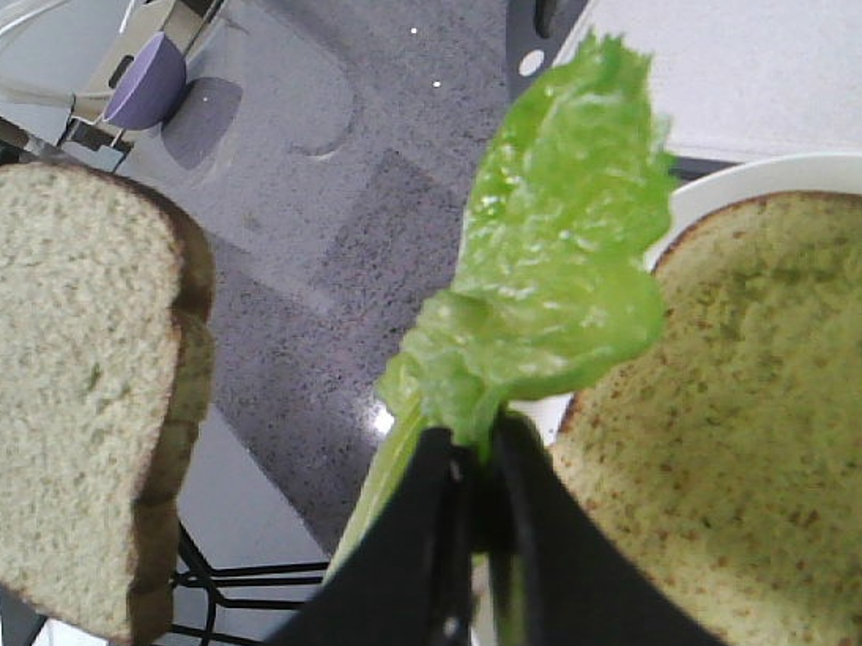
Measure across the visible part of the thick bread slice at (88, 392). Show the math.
True span ≈ 14.1 cm
Endpoints: (88, 169), (88, 629)
Span in the image = 629 − 169 = 460 px
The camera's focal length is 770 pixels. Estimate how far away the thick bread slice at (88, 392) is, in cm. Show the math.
Depth = focal length × true span / span in the image = 770 × 14.1 / 460 = 23.6 cm
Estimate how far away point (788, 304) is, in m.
0.20
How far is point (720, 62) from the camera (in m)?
0.30
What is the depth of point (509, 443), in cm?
10.4
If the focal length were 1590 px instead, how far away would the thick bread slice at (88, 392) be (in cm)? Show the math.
Depth = focal length × true span / span in the image = 1590 × 14.1 / 460 = 48.7 cm
